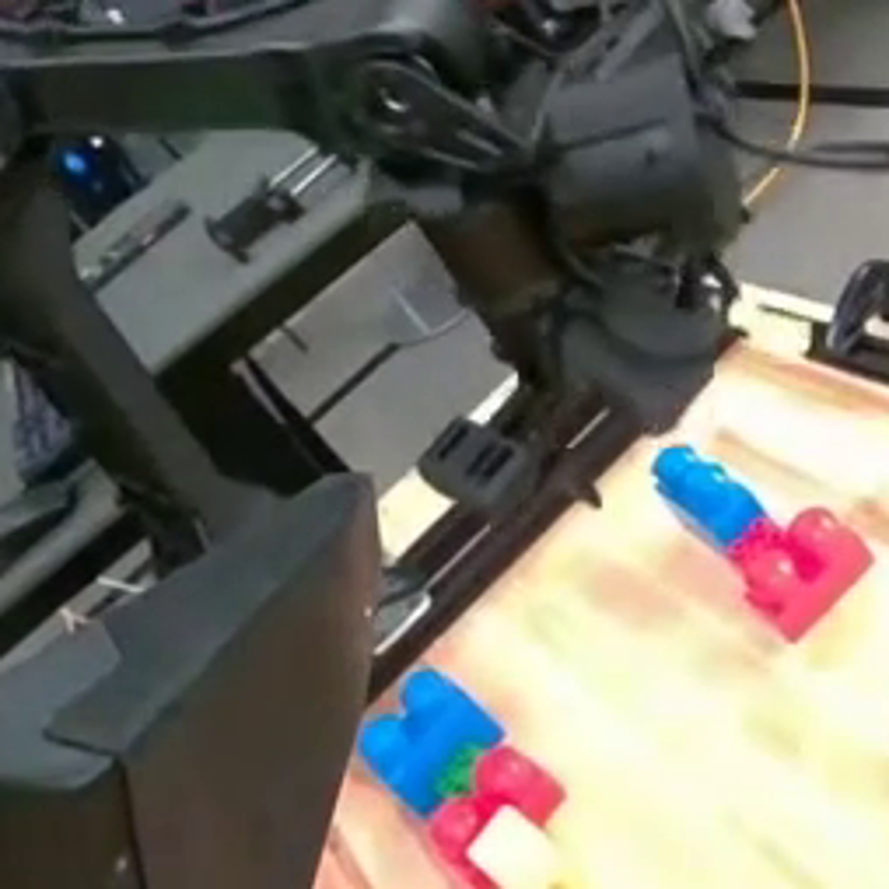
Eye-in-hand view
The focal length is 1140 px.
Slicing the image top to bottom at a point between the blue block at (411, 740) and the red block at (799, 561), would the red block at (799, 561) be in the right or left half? Right
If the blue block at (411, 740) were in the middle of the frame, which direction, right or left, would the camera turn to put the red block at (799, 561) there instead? Right
